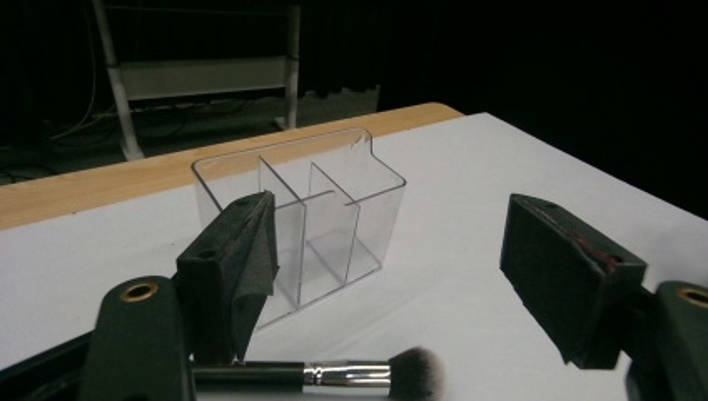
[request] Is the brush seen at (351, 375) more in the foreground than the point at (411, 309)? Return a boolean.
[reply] true
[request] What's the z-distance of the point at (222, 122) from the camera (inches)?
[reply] 74.8
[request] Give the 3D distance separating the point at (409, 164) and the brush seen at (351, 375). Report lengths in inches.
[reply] 11.4
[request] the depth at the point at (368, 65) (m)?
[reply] 2.485
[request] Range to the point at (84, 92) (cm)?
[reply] 156.7
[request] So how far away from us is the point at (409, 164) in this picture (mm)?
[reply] 449
